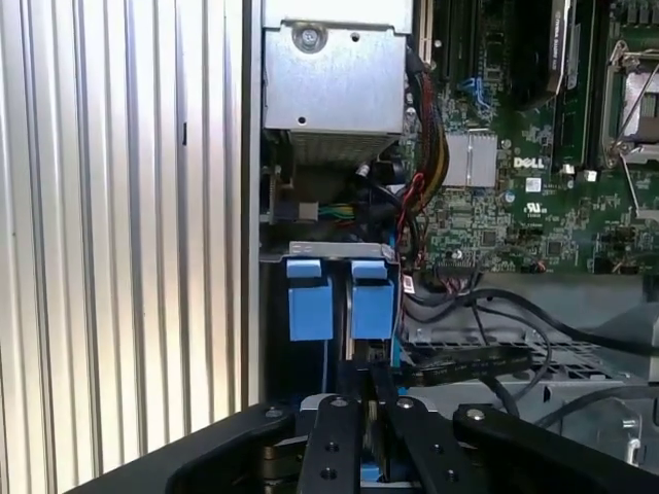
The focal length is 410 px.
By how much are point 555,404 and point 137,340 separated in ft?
1.072

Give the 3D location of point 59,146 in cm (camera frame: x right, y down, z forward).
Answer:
(-22.0, -8.7, 32.9)

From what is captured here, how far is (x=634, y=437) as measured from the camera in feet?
0.690

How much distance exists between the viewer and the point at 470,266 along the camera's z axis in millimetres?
340

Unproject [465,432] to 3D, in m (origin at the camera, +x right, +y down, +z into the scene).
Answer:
(0.031, 0.041, 0.092)

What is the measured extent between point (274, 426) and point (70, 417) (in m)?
0.345

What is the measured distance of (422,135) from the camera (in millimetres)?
264

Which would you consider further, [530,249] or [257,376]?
[530,249]

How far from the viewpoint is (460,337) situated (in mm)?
357

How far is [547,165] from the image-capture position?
33.7 centimetres

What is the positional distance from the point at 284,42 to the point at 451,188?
0.199m

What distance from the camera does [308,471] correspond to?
75 millimetres

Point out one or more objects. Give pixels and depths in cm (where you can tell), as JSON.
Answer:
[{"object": "table", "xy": [104, 258], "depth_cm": 34.1}, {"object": "black disk wire", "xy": [463, 358]}]

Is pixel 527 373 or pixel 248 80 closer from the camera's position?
pixel 248 80

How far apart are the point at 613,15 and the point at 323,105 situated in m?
0.305

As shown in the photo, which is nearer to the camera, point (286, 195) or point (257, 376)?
point (257, 376)

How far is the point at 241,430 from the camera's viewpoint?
0.092m

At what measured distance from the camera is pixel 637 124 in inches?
13.24
